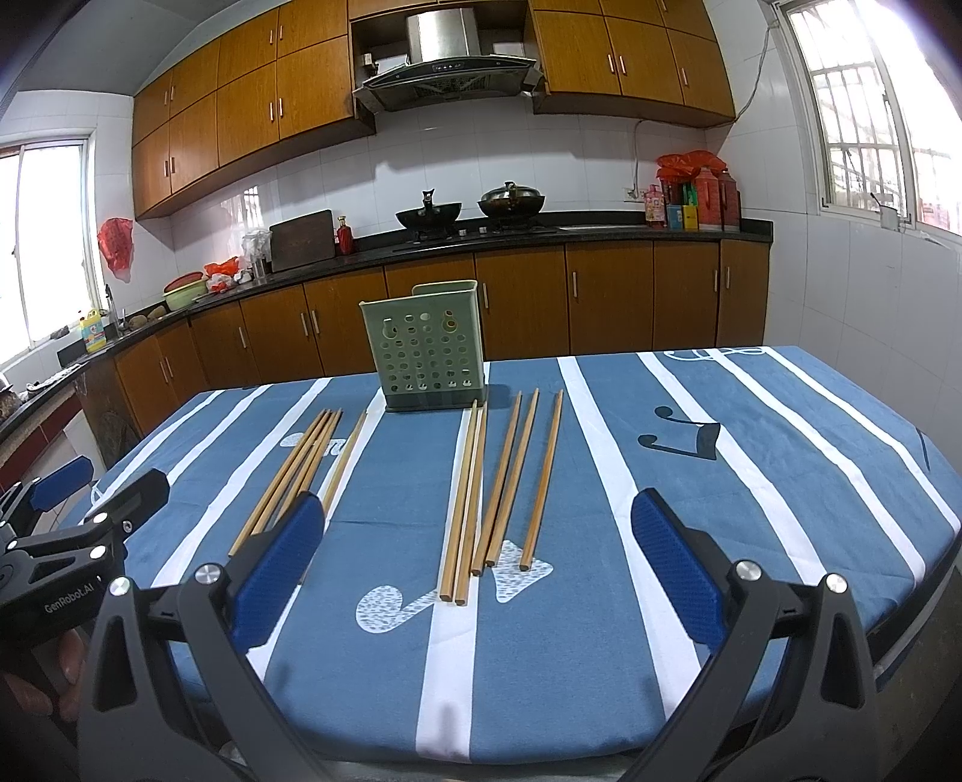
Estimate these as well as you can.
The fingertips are 124 millimeters off the table.
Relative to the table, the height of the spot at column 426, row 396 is 16 millimeters.
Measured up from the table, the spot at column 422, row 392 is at 21 millimeters.
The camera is 214 millimeters above the table.
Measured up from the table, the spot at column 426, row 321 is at 111 millimeters.
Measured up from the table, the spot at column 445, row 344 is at 82 millimeters.
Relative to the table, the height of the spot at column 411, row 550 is 0 millimeters.
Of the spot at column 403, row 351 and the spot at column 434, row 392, the spot at column 434, row 392 is lower.
